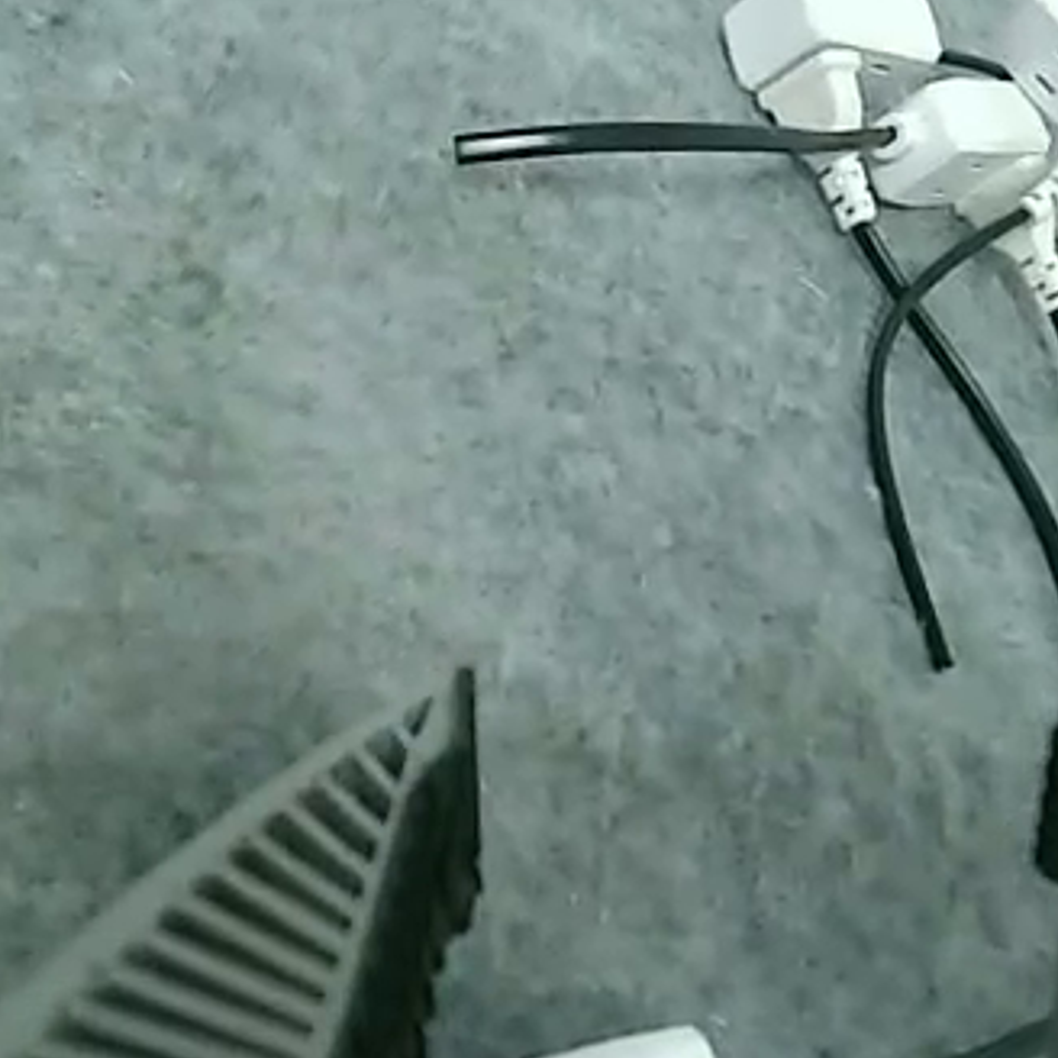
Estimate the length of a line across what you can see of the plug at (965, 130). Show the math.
Real span ≈ 3.2 cm
Edges: (947, 203), (979, 78)
Span in the image = √((979 - 947)² + (203 - 78)²) = 129 px
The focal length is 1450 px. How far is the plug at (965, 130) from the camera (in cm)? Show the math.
Distance from the camera = focal length · real span / span in the image = 1450 · 3.2 / 129 = 36.0 cm
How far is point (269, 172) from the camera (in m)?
0.25
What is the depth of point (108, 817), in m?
0.18
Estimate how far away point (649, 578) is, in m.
0.26
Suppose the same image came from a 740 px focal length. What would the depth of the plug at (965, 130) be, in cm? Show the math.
Distance from the camera = focal length · real span / span in the image = 740 · 3.2 / 129 = 18.4 cm
